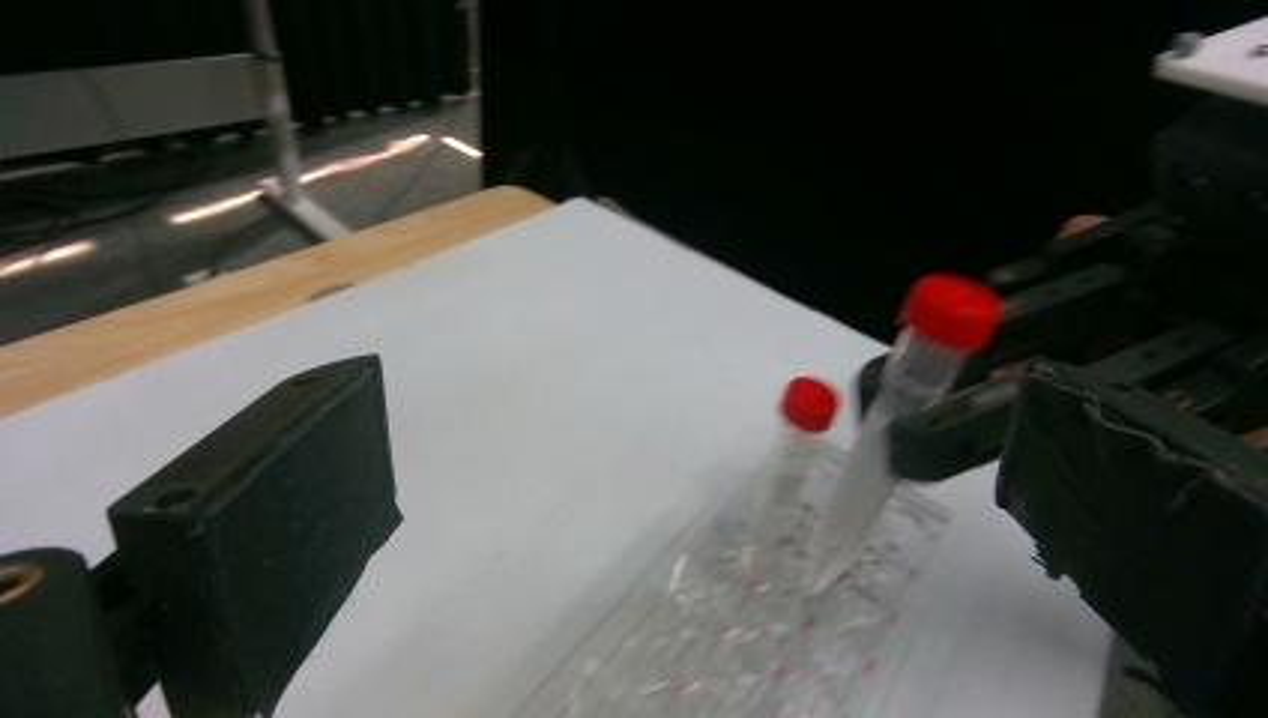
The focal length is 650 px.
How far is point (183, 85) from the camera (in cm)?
143.0
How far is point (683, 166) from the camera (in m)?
1.264
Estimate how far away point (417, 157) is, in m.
2.094
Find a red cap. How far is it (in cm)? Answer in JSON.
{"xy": [952, 306], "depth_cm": 15.9}
